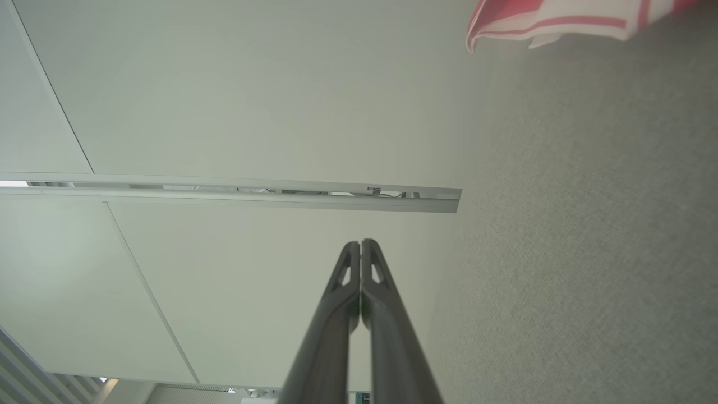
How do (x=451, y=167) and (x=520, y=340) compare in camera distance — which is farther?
(x=451, y=167)

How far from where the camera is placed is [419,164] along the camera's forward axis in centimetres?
72.3

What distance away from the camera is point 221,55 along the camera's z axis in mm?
608

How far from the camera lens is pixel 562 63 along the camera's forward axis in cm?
20.5

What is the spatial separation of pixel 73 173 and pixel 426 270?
107.0 cm

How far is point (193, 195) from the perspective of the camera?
776 mm

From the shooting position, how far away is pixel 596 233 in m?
0.164

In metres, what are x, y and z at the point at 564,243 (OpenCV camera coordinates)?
(0.144, 0.015, 0.190)

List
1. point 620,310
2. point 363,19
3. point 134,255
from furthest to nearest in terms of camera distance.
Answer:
point 134,255
point 363,19
point 620,310

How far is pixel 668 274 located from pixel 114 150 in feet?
3.354

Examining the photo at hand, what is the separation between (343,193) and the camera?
2.559ft

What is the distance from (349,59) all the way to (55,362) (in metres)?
1.869

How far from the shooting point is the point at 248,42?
594 mm

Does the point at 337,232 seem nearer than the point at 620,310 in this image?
No

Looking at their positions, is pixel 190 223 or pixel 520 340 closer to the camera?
pixel 520 340

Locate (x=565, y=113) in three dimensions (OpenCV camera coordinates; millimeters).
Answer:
(151, -80, 198)

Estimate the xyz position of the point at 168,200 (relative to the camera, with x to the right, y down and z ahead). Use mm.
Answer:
(-543, -64, 786)

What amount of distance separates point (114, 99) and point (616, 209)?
94.7 cm

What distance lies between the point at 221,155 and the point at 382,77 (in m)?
0.452

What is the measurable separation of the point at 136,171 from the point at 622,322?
0.994 m

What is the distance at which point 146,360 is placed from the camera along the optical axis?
1.189 m

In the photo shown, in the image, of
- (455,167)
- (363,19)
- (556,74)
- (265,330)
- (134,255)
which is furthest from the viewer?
(265,330)

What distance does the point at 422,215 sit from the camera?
2.594 ft
